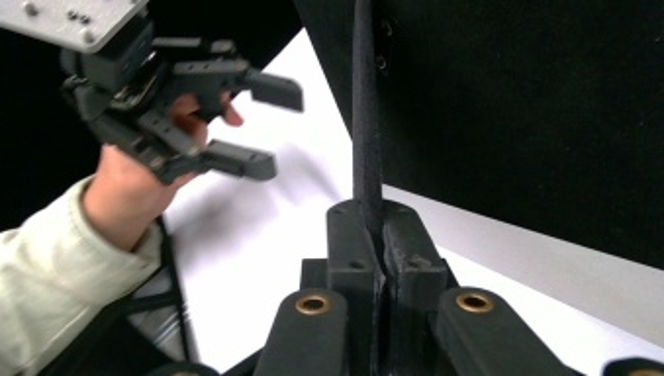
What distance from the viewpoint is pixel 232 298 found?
1.065 ft

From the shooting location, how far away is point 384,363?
0.082 m

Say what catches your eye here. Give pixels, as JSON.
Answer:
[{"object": "thin black stand", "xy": [365, 96]}]

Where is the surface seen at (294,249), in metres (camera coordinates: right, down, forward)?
(-0.027, 0.045, 0.312)

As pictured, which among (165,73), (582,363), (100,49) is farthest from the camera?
(165,73)

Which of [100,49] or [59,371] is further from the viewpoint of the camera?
[59,371]

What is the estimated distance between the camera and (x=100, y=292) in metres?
0.370

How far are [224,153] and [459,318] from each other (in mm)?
208

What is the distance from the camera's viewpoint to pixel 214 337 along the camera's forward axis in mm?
314

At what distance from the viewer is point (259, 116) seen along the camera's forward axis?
0.451 metres

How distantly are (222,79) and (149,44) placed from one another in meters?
0.049

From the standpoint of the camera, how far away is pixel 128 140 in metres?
0.254

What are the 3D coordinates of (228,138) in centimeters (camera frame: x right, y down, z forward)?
(-11.3, -5.4, 46.6)

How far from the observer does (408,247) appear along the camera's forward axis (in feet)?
0.274

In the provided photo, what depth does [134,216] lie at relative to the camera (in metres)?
0.341

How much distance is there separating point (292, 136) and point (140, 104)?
152 millimetres

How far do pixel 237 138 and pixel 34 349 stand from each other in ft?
0.899

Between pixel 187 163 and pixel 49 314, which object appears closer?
pixel 187 163
